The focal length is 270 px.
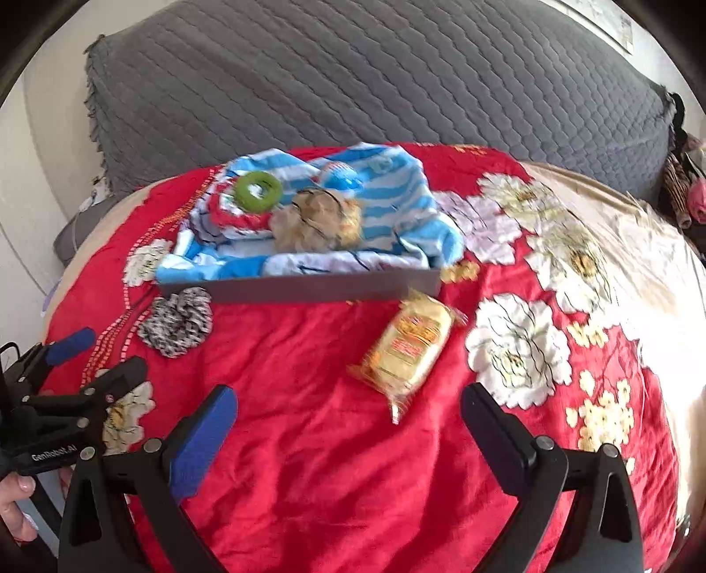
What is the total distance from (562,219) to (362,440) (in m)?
0.373

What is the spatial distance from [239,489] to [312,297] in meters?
0.174

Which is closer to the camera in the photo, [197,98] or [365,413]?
[365,413]

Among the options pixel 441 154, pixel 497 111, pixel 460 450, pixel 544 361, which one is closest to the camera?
pixel 460 450

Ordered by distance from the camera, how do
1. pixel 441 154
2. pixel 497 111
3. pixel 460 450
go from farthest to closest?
1. pixel 497 111
2. pixel 441 154
3. pixel 460 450

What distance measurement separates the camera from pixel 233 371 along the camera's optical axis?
20.7 centimetres

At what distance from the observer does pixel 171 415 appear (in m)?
0.186

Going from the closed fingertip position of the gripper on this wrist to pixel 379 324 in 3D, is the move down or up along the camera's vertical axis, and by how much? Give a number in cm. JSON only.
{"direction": "up", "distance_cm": 2.3}

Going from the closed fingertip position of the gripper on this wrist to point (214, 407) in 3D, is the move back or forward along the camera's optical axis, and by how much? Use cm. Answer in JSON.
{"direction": "back", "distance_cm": 4.0}

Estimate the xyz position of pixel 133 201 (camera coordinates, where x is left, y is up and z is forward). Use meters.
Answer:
(0.540, 0.265, 0.468)

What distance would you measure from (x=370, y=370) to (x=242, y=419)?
0.104 m

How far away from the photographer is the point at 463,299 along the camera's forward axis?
0.226 metres

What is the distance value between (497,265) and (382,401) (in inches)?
6.94

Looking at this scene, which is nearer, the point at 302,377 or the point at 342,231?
the point at 302,377

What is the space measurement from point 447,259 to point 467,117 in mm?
537

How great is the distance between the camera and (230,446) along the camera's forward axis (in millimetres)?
166

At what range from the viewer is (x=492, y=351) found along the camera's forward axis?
0.196 metres

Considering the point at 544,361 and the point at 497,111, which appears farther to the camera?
the point at 497,111

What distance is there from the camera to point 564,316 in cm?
20.0

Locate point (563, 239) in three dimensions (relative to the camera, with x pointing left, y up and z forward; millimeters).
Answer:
(-270, 88, 258)

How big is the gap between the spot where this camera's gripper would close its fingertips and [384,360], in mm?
56

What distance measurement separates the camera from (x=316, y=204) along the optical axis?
9.82 inches

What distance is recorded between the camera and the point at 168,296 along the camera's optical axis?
250 mm

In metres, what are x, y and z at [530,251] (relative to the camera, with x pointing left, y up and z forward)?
(-0.206, 0.065, 0.257)

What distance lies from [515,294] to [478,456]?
0.498 feet

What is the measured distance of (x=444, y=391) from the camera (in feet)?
0.594

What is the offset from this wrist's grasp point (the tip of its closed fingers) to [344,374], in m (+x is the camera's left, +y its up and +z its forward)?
(0.006, -0.013, 0.068)
